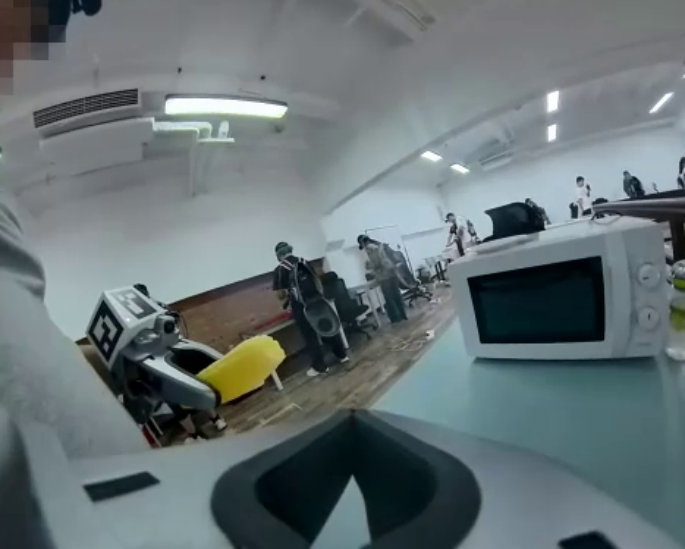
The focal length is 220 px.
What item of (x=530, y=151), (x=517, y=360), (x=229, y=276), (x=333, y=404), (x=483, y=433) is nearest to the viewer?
(x=483, y=433)

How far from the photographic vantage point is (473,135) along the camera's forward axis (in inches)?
173.14

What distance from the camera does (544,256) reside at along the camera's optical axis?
0.306m

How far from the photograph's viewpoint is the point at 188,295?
8.217 ft

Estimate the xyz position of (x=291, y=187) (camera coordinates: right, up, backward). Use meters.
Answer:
(-0.860, 1.461, -3.589)

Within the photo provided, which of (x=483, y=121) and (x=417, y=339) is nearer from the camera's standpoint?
(x=483, y=121)

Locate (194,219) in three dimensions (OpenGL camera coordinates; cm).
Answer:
(-195.9, 75.5, -265.6)

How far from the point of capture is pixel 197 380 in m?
0.198

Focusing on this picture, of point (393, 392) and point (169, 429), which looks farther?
point (169, 429)

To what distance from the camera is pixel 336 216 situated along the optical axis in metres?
4.042

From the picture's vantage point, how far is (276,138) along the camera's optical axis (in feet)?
9.804

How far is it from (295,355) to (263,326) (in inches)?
32.71

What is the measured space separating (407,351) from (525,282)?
7.291 feet

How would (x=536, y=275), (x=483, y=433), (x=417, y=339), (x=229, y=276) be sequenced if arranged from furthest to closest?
(x=229, y=276), (x=417, y=339), (x=536, y=275), (x=483, y=433)

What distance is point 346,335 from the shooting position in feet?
11.609

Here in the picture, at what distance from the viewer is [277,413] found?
1.876 metres

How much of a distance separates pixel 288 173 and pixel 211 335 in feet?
9.056

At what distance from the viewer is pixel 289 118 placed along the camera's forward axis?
2.715 metres

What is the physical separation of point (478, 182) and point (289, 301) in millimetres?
5696

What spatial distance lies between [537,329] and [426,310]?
3.355 metres

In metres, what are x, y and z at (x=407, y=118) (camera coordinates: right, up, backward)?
(0.703, 1.802, -2.222)

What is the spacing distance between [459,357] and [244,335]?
292.3cm
